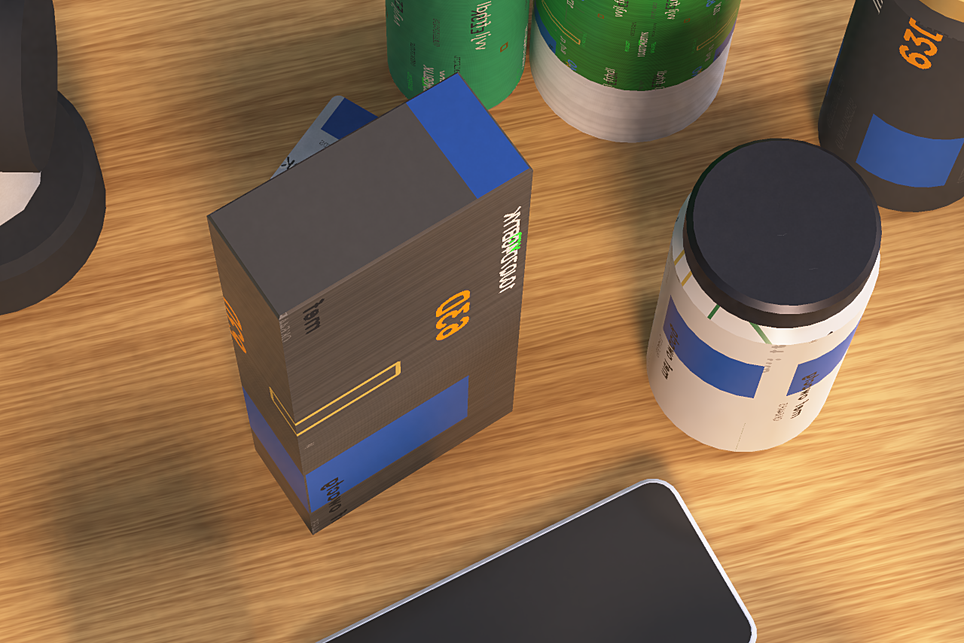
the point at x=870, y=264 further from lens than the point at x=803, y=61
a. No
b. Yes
a
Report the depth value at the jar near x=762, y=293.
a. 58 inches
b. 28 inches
b
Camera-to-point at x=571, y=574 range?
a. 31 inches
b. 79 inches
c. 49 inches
a
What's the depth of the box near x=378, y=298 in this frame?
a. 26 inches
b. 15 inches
a
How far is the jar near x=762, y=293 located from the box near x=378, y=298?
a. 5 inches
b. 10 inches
a
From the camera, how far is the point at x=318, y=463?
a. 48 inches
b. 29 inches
b
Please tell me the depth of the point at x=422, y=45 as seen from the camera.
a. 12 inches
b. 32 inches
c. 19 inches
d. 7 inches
b
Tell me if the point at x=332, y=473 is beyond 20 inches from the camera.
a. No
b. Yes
b
